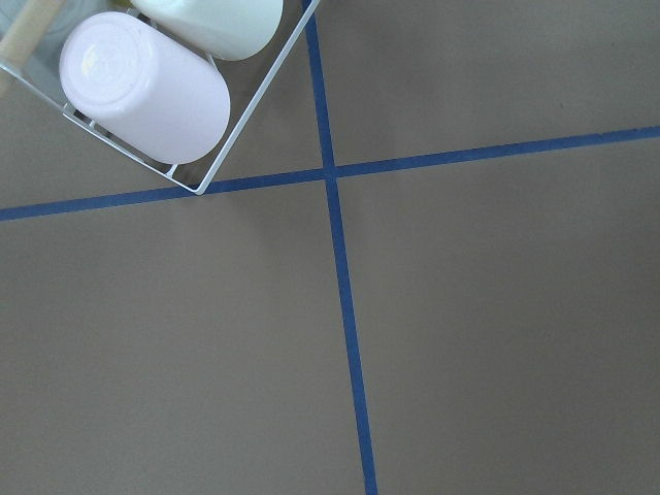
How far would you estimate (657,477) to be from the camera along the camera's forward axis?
39.4cm

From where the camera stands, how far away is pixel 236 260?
40.3 centimetres

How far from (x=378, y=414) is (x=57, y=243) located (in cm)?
30.5

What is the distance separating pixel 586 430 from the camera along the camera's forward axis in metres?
0.40

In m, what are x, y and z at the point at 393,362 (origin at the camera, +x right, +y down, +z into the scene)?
(0.052, 0.093, 0.399)

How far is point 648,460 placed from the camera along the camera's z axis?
395 mm

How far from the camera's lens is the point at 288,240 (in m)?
0.40

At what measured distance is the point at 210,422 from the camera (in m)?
0.40

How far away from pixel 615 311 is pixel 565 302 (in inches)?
1.67

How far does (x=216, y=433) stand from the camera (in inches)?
15.56

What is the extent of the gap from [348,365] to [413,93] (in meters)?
0.24

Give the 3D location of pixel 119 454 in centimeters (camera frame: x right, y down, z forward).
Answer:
(-17.4, 16.8, 39.4)

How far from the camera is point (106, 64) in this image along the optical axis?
0.805 ft

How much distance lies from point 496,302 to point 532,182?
0.11 m

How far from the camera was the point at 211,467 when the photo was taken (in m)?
0.39

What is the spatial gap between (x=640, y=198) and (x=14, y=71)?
45.5 centimetres

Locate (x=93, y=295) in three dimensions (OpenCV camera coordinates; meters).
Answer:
(-0.198, 0.038, 0.401)

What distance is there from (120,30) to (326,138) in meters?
0.20
